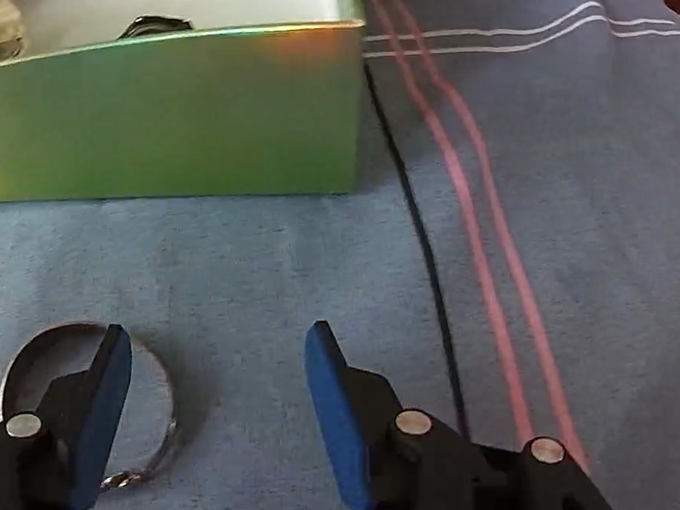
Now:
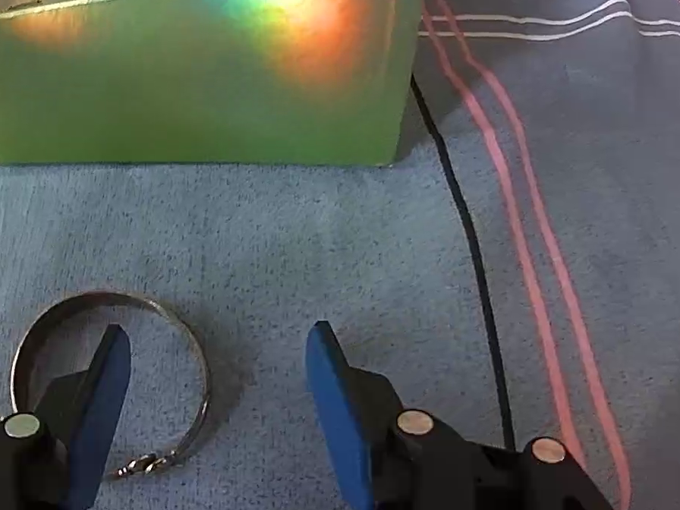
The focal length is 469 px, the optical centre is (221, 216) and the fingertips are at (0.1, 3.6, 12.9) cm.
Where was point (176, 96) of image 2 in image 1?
[142, 137]
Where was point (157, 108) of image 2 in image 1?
[126, 149]
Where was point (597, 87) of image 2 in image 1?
[567, 96]
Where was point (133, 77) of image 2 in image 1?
[101, 121]
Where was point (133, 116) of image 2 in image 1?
[105, 156]
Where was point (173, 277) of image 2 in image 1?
[143, 307]
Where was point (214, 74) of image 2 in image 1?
[181, 113]
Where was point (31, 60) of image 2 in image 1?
[13, 104]
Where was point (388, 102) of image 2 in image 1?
[343, 133]
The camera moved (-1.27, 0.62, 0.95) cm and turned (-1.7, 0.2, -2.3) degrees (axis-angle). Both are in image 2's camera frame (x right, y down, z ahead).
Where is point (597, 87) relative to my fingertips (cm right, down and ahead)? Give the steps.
Match in image 1: (567, 96)
Lens distortion: too large to triangulate
Estimated depth ≈ 16.7 cm
Right of the camera ≈ 18.4 cm
Down from the camera ≈ -6.3 cm
From the fingertips = (right, down, depth) - fingertips = (18.4, -6.3, 16.7) - (0.1, 3.6, 12.9) = (18.3, -9.9, 3.8) cm
Is that point where the fingertips would close? no
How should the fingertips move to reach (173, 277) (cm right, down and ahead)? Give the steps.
Match in image 1: (143, 307)
Lens distortion: small
With the camera's turn undone = (143, 307) rotated by (1.7, -0.2, 2.3) degrees = (138, 289)
Shift in x = 138 - 173 = -35 px
Pixels from centre = 138 - 221 = -83 px
Depth = (focal length × move right - pixels from centre × move ahead) / shift = (469 × (-1.27) - (-83) × 0.95) / (-35) = (-595.63 - (-78.85)) / (-35) = -516.78 / (-35) = 14.8 cm
Right of the camera = (x - centre x) × depth / focal length = (173 - 221) × 14.8 / 469 = -1.5 cm
Down from the camera = (y - centre y) × depth / focal length = (277 - 216) × 14.8 / 469 = 1.9 cm
From the fingertips = (right, down, depth) - fingertips = (-1.5, 1.9, 14.8) - (0.1, 3.6, 12.9) = (-1.6, -1.7, 1.9) cm
Is that point where the fingertips would close? no
